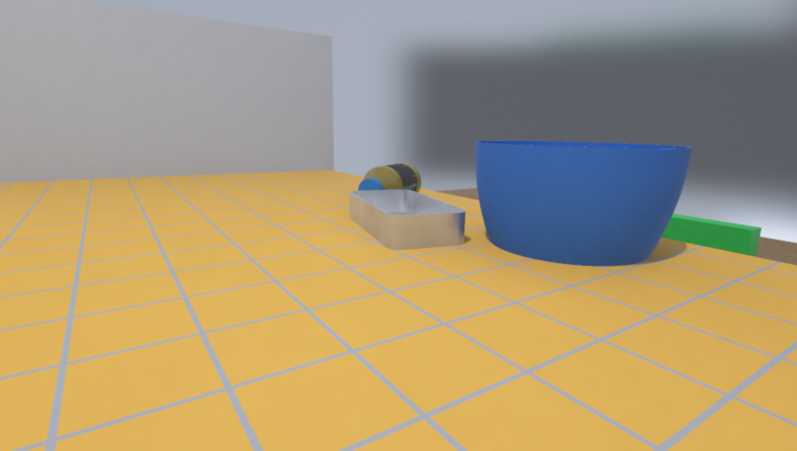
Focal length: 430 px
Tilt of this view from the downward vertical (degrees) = 77
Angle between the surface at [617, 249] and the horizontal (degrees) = 72
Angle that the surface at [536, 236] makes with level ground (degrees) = 73
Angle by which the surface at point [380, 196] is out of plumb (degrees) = 0
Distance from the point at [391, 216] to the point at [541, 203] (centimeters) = 13
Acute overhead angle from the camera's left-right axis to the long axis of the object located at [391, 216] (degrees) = 70
